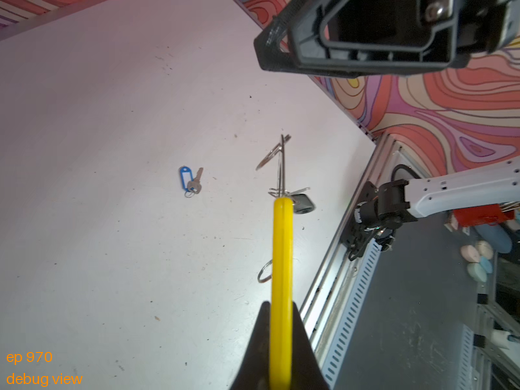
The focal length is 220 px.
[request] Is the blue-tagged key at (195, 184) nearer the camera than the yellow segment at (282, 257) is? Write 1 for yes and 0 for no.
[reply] 0
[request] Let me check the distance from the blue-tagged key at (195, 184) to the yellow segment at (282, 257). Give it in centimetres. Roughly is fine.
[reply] 41 cm
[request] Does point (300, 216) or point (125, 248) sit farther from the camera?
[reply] Point (300, 216)
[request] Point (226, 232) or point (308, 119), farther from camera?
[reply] Point (308, 119)
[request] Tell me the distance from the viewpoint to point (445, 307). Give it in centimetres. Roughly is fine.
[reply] 57 cm
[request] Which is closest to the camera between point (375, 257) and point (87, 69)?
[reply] Point (87, 69)
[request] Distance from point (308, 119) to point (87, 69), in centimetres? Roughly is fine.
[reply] 49 cm
